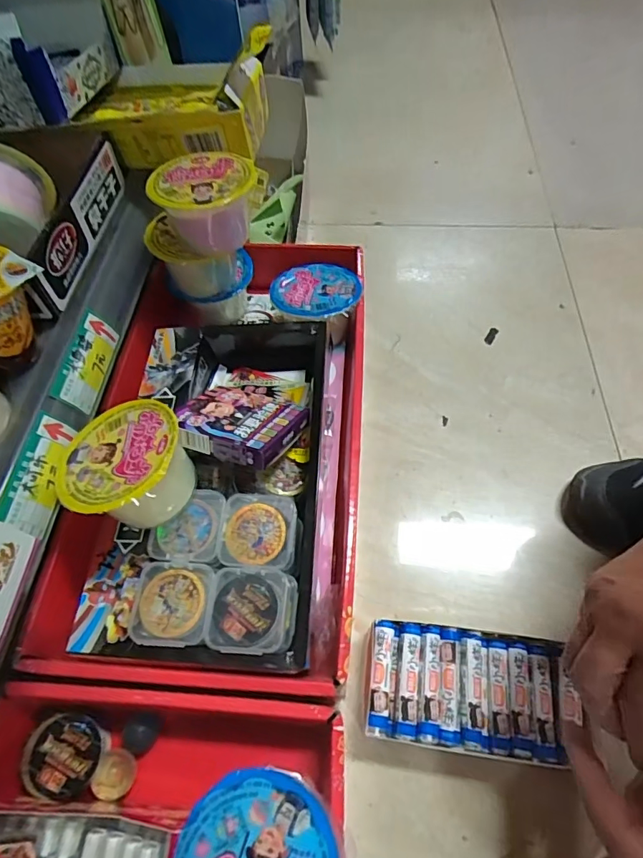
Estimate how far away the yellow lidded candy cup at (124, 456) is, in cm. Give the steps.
Endpoints: (54, 472), (195, 472)
True size ≈ 10.6 cm
Apparent size = 195 - 54 = 141 px
Focal length ≈ 480 px
Distance from the camera = focal length · true size / apparent size = 480 · 10.6 / 141 = 36.1 cm
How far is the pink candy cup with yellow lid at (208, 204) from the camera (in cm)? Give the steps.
Endpoints: (145, 185), (257, 185)
True size ≈ 10.3 cm
Apparent size = 257 - 145 = 112 px
Distance from the camera = focal length · true size / apparent size = 480 · 10.3 / 112 = 44.1 cm
